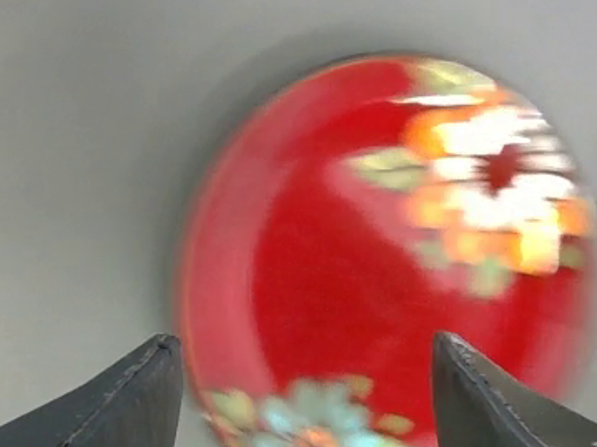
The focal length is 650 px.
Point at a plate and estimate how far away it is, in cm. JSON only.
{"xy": [396, 203], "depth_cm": 23.0}
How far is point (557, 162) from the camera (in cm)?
25.0
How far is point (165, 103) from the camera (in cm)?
20.8
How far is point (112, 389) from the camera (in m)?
0.107
